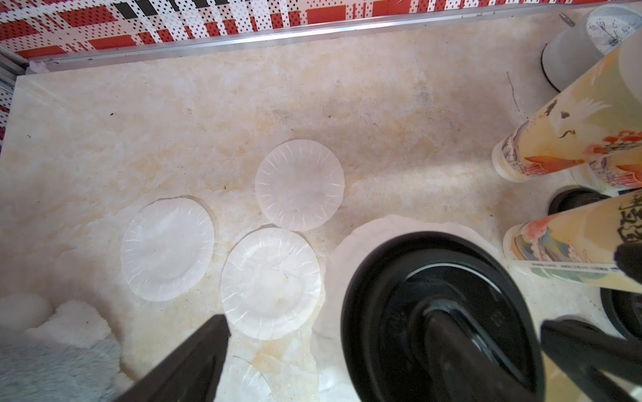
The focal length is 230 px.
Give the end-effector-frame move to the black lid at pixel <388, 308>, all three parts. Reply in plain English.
Getting the fingertips onto the black lid at pixel <388, 308> requires moving 27 millimetres to the right, 5 millimetres up and 4 millimetres forward.

